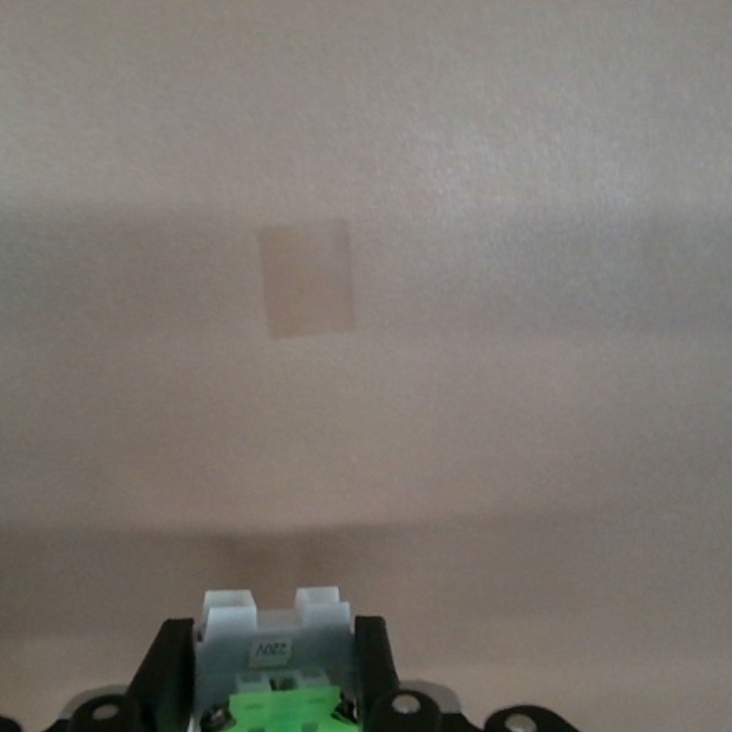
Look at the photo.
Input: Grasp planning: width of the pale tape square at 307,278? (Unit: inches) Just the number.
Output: 0.9
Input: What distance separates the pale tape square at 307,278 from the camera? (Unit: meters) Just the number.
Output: 0.175
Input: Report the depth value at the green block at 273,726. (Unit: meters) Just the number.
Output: 0.138
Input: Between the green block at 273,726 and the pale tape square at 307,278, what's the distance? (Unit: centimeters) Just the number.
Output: 11.0
